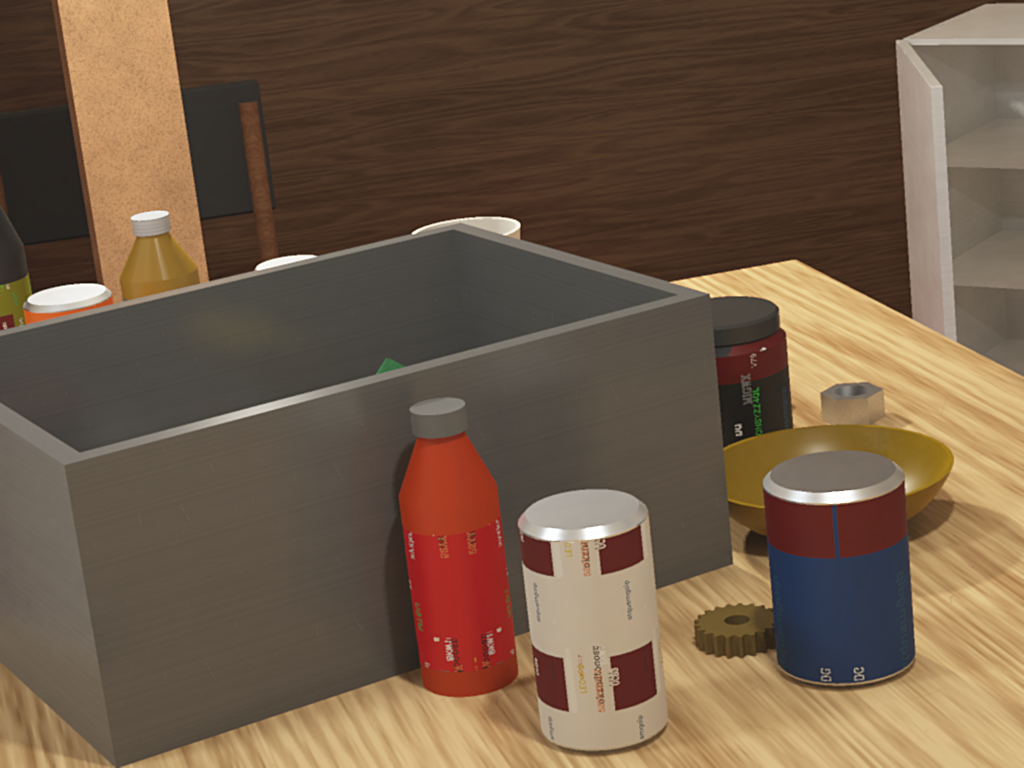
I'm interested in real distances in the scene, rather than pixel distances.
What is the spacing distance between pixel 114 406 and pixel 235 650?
29.8 cm

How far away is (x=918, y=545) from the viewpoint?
1.422 m

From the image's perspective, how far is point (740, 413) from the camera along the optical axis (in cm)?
157.6

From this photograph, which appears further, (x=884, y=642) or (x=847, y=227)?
(x=847, y=227)

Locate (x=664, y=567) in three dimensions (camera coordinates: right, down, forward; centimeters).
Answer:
(9.1, 10.9, 139.9)

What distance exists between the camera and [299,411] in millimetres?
1255

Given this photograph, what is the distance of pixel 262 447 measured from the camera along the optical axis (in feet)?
4.095

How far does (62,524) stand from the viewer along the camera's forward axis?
1.221 m

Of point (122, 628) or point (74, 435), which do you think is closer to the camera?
point (122, 628)

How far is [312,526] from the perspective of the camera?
127.3cm

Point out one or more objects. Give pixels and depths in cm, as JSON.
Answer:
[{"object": "can", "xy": [840, 568], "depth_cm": 121.4}]

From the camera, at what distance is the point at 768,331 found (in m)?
1.576

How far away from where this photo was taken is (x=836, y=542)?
3.972 feet

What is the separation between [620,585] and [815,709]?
0.134m

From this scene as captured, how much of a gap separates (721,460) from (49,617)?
1.327ft

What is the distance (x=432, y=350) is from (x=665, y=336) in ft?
0.963

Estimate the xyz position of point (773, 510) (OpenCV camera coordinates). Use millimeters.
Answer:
(136, 66, 1228)

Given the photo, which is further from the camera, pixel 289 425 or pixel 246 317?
pixel 246 317
